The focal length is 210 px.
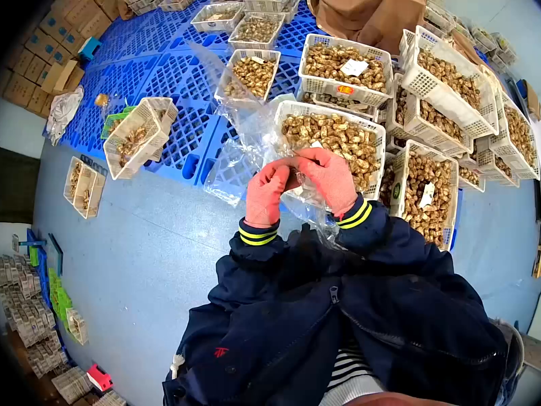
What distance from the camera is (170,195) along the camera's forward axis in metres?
1.421

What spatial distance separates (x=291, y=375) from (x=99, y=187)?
6.868 ft

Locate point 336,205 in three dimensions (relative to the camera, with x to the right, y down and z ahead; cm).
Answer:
(10.6, 0.4, 32.1)

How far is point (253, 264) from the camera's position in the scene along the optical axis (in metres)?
0.341

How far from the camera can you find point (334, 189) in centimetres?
31.7

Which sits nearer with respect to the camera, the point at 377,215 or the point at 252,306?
the point at 252,306

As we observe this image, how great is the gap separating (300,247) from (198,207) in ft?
3.399

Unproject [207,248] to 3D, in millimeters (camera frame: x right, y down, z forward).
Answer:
(-439, 313, 1373)

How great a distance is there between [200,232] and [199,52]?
1548 millimetres

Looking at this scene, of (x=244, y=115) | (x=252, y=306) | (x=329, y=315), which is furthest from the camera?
(x=244, y=115)

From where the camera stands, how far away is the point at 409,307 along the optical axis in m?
0.170

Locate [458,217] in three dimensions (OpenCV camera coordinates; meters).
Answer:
(1.506, 0.115, 1.161)

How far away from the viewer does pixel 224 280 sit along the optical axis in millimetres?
326

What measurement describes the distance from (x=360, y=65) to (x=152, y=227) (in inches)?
67.25

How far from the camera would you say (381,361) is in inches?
5.06

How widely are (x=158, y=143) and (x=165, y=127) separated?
20.5 cm

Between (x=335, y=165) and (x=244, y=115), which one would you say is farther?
(x=244, y=115)

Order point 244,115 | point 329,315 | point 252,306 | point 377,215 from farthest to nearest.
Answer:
1. point 244,115
2. point 377,215
3. point 252,306
4. point 329,315

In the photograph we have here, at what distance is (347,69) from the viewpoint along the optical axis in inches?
30.76

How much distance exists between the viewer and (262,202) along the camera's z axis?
13.17 inches

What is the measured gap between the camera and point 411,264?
28.5 cm

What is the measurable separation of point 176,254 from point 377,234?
1.418 metres

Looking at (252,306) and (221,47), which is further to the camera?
(221,47)
